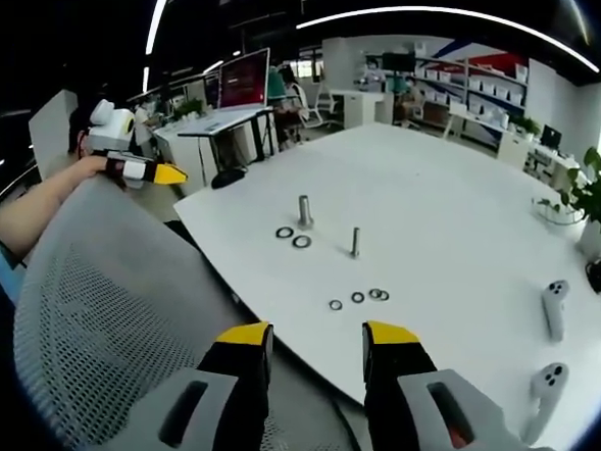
Camera-to-thin stud seen at [355, 242] range?
=> 13.4 inches.
Quick one: the thick stud seen at [304, 211] nearer the lens than pixel [153, 210]?
=> Yes.
Where along the depth axis is pixel [391, 160], counting from the camera?
=> 26.5 inches.
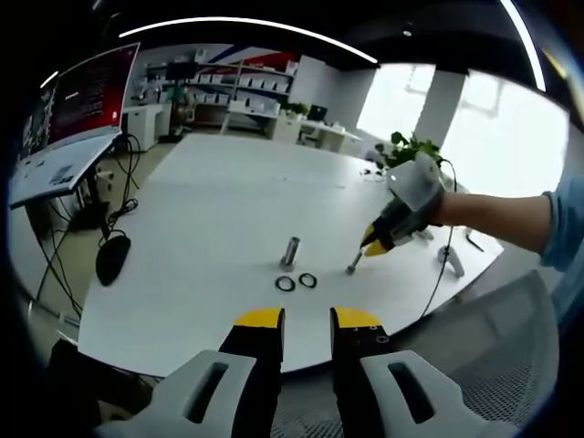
Camera-to-stud seen at [290, 251] range?
=> 13.4 inches.
Quick one: pixel [150, 187] nearer the lens than pixel [357, 140]?
=> Yes.
Where along the depth axis is pixel [170, 301], counting from the camera?
=> 8.9 inches.
